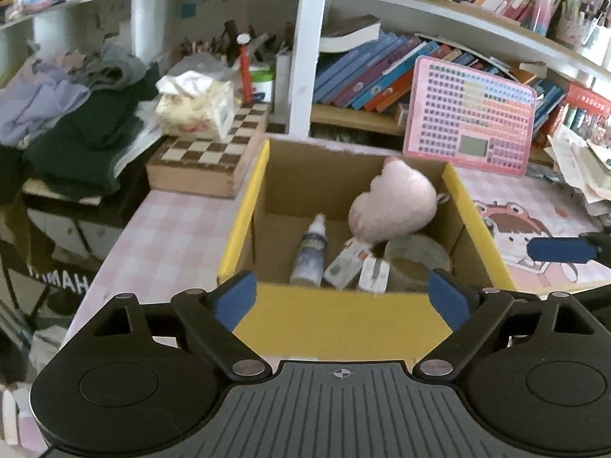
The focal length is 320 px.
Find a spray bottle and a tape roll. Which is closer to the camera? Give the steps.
Spray bottle: pixel (311, 251), depth ~ 35.5 cm
Tape roll: pixel (418, 257), depth ~ 40.0 cm
Comparison: 35.5 < 40.0
Closer: spray bottle
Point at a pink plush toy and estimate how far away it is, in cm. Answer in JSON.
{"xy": [392, 203], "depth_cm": 35.6}
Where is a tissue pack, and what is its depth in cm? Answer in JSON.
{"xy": [195, 109], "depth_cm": 44.2}
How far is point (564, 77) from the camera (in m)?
0.70
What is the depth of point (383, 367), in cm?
6.1
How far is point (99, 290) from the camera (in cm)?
28.0
